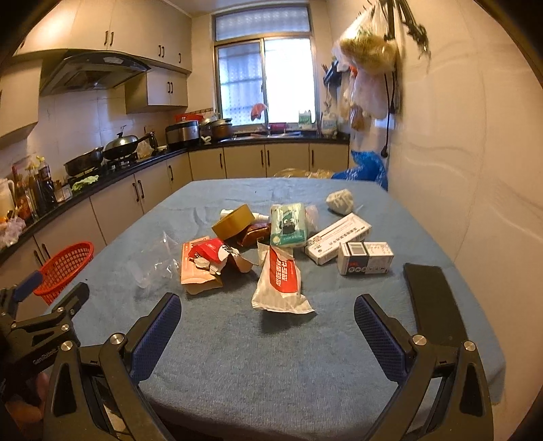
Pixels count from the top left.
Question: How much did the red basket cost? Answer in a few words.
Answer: Can't tell from the photo

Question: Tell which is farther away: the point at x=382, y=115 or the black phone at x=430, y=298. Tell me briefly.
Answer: Looks like the point at x=382, y=115.

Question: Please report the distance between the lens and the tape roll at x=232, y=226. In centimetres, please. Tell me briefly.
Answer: Its depth is about 33.7cm.

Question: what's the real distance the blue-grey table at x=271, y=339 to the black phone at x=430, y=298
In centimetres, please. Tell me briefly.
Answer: About 21.2cm.

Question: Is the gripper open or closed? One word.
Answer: Open

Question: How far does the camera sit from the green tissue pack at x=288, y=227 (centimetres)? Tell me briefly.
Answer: That's 32.5cm.

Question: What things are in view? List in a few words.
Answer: Table, packets, boxes, red basket, pots, cabinets, window, hanging bags, black gripper parts

